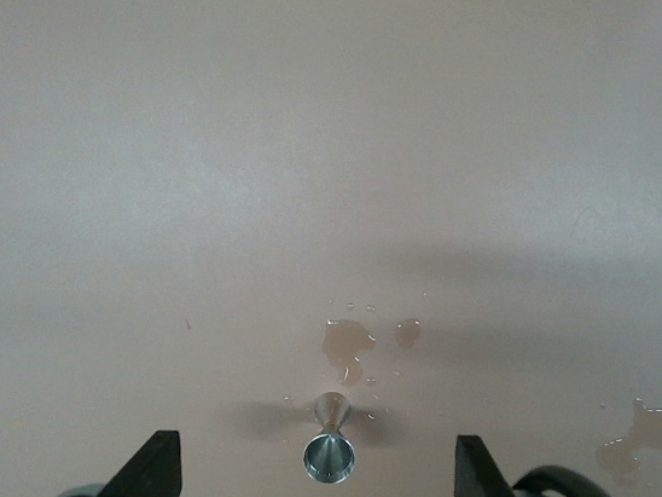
- Euclidean distance, fingertips → the silver jigger?
Options: 29.4 cm | 42.5 cm
- 29.4 cm
